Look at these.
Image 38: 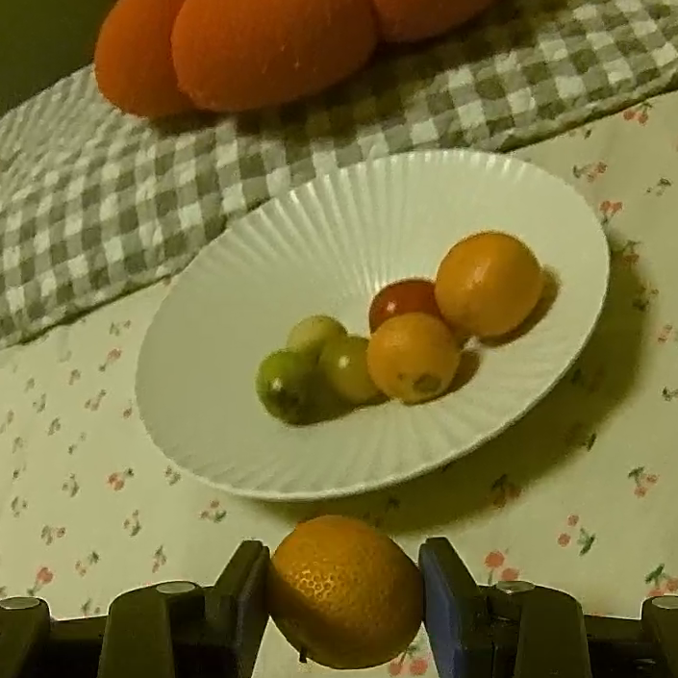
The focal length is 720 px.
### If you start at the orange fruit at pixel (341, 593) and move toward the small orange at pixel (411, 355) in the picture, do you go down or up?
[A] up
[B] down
[A] up

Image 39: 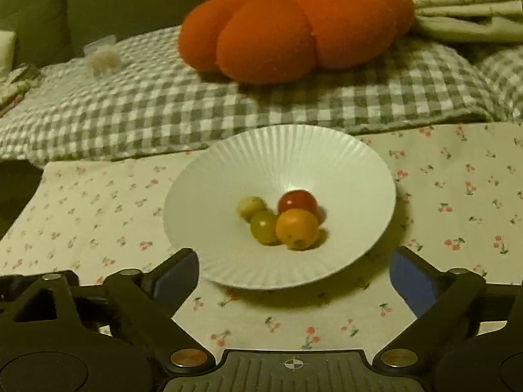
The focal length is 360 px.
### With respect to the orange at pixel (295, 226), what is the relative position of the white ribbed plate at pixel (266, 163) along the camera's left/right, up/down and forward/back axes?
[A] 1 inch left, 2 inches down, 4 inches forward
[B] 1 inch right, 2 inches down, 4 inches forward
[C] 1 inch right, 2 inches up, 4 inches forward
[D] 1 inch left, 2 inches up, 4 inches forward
[D] 1 inch left, 2 inches up, 4 inches forward

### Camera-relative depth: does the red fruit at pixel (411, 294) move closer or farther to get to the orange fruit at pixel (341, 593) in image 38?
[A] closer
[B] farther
[A] closer

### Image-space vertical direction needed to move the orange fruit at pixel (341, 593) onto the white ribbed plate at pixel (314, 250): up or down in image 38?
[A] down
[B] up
[B] up

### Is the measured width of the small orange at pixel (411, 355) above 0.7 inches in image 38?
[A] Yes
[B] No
[A] Yes

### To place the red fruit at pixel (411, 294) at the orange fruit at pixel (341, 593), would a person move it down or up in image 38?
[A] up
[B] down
[B] down

